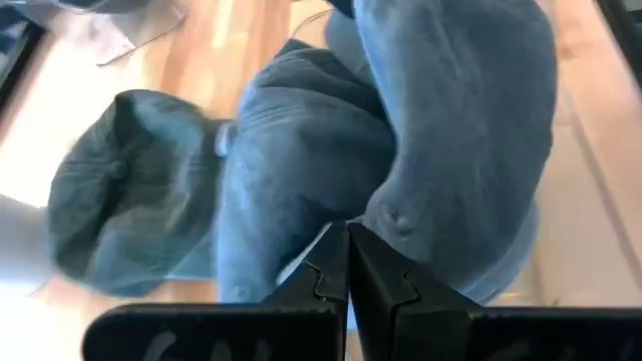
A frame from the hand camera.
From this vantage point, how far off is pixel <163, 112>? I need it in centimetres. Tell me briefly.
Pixel <163, 112> lies at roughly 30.3 centimetres from the camera.

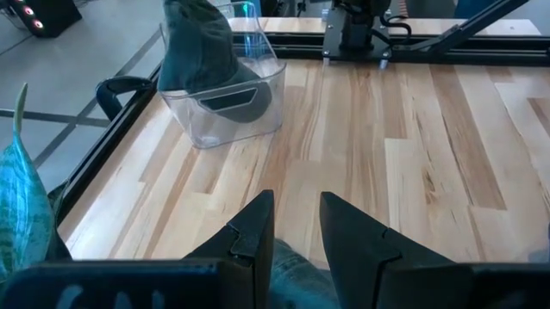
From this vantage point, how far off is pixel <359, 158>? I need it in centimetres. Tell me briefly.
Pixel <359, 158> lies at roughly 38.9 centimetres from the camera.

